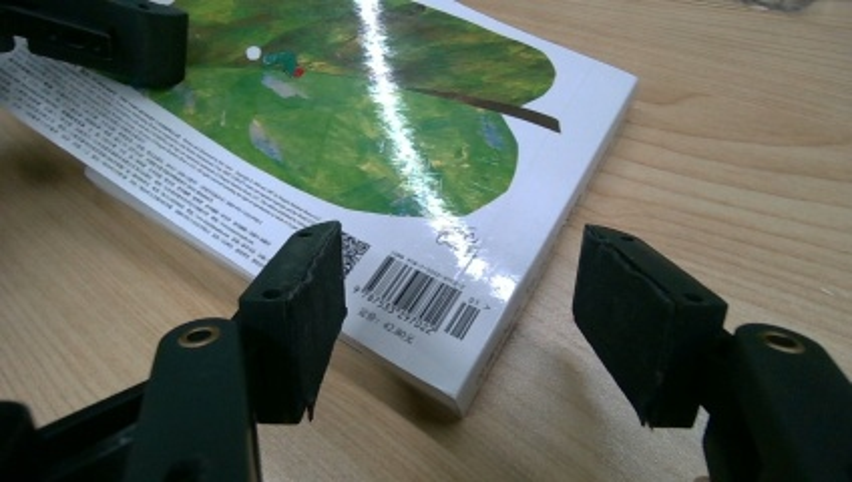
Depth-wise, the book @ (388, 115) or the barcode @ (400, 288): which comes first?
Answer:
I'd say the barcode.
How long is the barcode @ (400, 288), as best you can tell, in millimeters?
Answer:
Approximately 22 mm.
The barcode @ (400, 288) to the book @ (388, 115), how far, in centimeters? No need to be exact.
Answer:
They're about 6 cm apart.
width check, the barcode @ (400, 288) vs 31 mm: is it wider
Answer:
No
